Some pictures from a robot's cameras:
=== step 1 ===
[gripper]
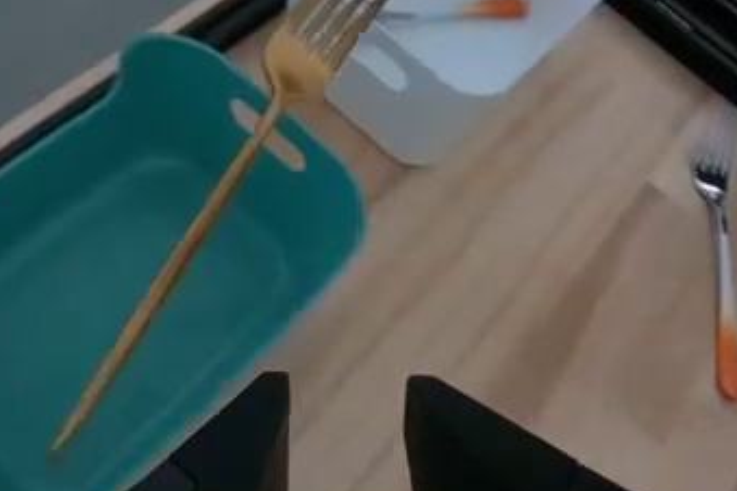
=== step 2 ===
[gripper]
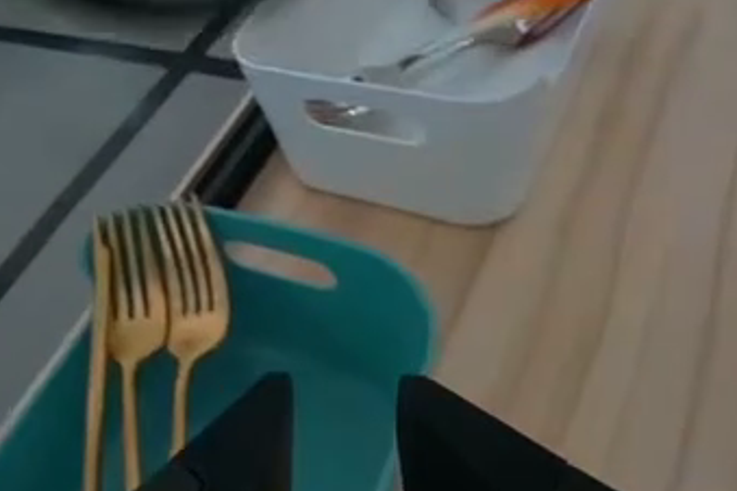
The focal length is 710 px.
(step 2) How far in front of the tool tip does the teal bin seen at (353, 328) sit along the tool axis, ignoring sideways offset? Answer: 142mm
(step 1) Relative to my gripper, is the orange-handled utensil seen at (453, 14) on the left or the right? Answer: Right
